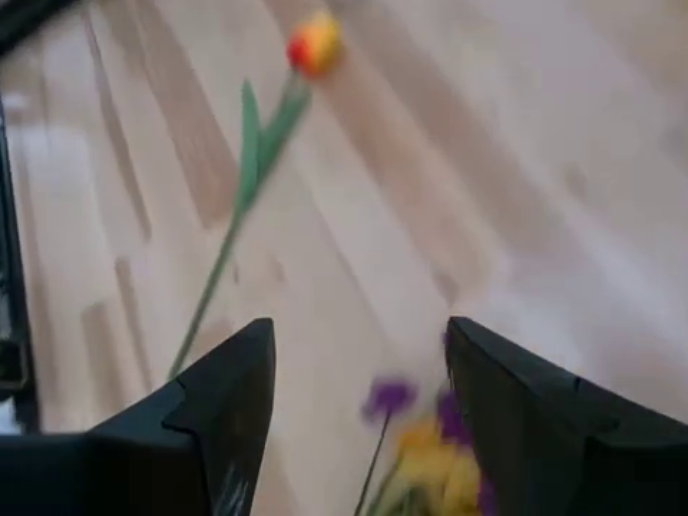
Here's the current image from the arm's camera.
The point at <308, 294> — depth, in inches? 12.5 inches
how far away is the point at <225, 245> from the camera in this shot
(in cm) 35.5 centimetres
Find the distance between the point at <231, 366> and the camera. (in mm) 76 millimetres
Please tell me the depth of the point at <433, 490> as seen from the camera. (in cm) 23.8 centimetres
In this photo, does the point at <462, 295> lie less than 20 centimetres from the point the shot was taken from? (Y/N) N
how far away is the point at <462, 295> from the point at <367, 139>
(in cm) 13.7 centimetres
